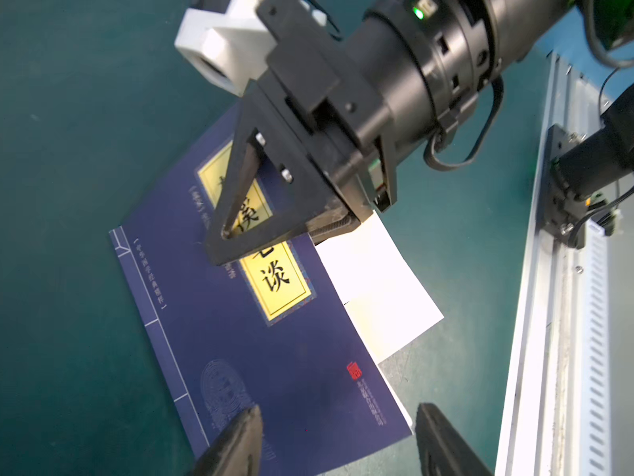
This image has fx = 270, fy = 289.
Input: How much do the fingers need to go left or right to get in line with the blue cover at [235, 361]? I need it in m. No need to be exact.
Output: left: 0.06m
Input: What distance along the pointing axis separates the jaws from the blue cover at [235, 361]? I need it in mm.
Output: about 43mm
